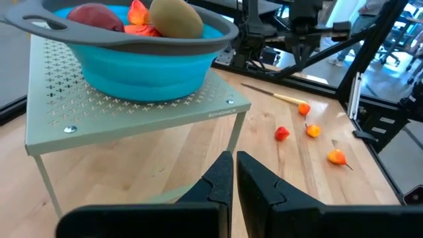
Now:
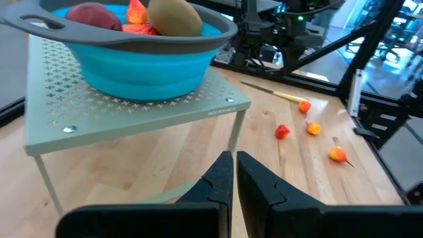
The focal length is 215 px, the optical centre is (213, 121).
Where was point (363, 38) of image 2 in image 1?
[363, 42]
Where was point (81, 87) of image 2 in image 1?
[82, 87]
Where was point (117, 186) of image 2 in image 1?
[116, 186]
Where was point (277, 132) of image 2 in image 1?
[276, 134]
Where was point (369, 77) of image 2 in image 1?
[369, 80]
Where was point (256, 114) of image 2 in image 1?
[256, 116]
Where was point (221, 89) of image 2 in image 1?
[221, 91]
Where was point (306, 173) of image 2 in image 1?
[305, 176]
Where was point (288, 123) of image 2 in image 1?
[288, 126]
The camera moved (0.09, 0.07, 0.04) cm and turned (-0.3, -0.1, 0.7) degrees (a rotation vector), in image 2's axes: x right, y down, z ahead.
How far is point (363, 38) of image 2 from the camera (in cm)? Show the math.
Match in image 1: (363, 42)
Lens distortion: small
With the camera's turn undone = (363, 42) rotated by (0.3, 0.1, -0.7) degrees = (363, 39)
Parallax in y = 39 - 38 = 1 px, too small to triangulate
Depth by eye: about 66.1 cm
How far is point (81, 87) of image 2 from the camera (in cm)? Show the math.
Match in image 1: (82, 87)
Lens distortion: small
With the camera's turn undone = (82, 87) rotated by (0.3, 0.1, -0.7) degrees = (82, 87)
Parallax in x = 82 - 81 = 1 px, too small to triangulate
Depth by eye: about 23.7 cm
